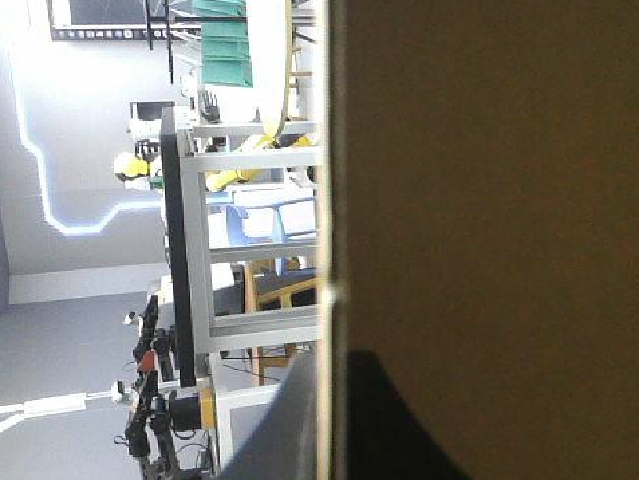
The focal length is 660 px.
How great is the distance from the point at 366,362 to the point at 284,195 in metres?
5.021

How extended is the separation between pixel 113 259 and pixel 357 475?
5.987 m

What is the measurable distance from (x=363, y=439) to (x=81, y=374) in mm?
4895

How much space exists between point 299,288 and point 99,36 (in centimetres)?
250.4

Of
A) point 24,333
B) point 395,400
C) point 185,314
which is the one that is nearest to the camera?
point 395,400

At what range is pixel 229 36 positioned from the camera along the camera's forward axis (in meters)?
3.077

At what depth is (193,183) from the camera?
6.049 ft

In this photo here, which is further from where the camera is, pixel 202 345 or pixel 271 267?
pixel 271 267

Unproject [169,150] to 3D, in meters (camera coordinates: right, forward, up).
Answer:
(-0.406, 1.802, 0.242)

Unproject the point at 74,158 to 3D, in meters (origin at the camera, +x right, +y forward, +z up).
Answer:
(-1.997, 5.456, 0.664)

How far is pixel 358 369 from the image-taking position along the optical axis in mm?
108

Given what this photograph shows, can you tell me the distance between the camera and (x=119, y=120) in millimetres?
5419

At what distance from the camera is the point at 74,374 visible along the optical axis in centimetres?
461.4

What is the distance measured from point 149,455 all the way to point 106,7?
403.1 centimetres

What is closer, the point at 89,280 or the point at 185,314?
the point at 185,314

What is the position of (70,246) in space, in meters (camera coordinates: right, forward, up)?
(-2.112, 5.692, -0.050)

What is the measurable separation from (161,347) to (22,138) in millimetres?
3829

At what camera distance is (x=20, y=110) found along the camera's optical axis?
526.2 centimetres

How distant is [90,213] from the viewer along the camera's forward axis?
5620mm

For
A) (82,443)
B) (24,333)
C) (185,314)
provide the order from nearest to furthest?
(185,314)
(82,443)
(24,333)

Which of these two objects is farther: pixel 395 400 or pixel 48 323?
pixel 48 323

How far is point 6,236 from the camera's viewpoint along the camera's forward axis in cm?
557.5

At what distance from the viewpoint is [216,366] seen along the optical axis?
6.830 feet
